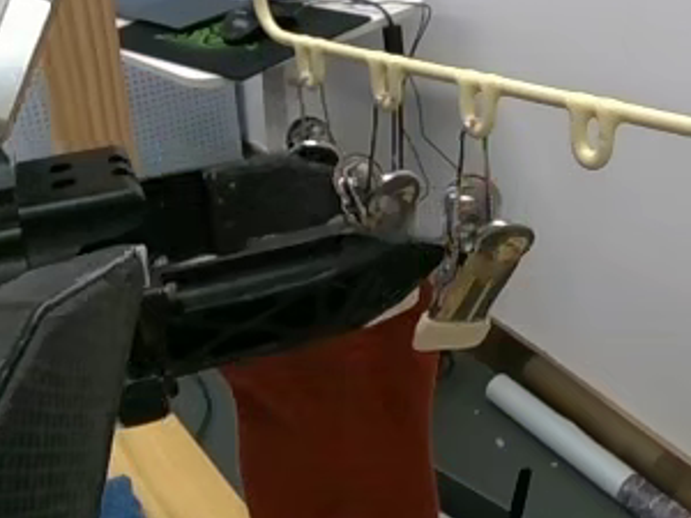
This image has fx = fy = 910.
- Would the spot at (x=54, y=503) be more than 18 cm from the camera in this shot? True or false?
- false
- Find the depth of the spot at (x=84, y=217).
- 20.8 cm
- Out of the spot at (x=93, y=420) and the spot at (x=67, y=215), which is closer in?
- the spot at (x=93, y=420)
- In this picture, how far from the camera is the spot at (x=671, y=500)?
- 139.0 cm
